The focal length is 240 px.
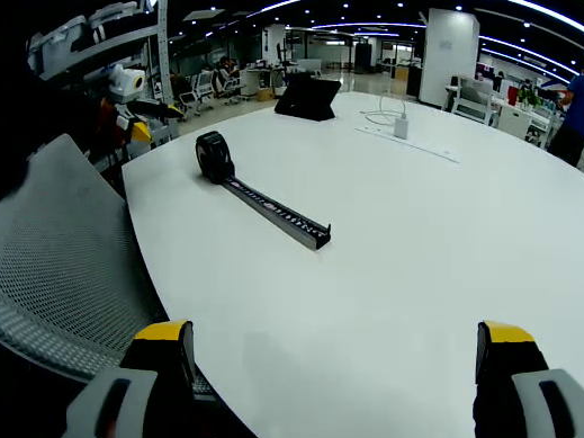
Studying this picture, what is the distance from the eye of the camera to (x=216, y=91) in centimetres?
476.1

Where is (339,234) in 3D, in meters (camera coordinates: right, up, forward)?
(0.059, -0.020, 0.294)

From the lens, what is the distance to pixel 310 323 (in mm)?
205

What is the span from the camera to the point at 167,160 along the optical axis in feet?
1.846

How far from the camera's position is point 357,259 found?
0.852ft

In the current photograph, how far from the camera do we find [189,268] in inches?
10.63

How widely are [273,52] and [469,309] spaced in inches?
274.64

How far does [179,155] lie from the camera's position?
57.1 cm

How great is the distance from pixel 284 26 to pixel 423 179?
7073 mm

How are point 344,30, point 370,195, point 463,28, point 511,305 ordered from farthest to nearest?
point 344,30 > point 463,28 > point 370,195 > point 511,305

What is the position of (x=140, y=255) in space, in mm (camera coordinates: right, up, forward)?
(-232, -54, 307)

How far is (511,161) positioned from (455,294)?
0.573 metres

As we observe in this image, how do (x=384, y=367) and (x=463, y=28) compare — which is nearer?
(x=384, y=367)

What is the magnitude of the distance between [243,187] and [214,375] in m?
0.288

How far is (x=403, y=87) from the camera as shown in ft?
15.864

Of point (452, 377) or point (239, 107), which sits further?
point (239, 107)

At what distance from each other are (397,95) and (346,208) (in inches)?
220.05

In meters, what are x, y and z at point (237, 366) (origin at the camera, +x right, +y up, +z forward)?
(-0.051, -0.127, 0.176)

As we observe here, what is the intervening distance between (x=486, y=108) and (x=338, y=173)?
2.966 metres

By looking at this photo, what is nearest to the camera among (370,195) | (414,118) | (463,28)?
(370,195)

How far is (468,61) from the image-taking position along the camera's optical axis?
3.246 metres

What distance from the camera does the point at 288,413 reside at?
0.462ft
